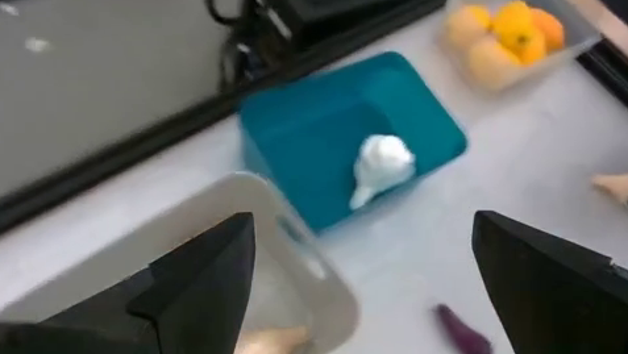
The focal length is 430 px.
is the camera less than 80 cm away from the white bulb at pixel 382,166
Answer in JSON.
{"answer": true}

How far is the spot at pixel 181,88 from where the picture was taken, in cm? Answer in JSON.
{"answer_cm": 143.1}

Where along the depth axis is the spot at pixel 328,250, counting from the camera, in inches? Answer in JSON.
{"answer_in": 15.0}

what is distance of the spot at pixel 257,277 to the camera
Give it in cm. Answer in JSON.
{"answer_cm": 35.2}

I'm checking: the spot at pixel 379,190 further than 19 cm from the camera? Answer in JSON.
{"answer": true}

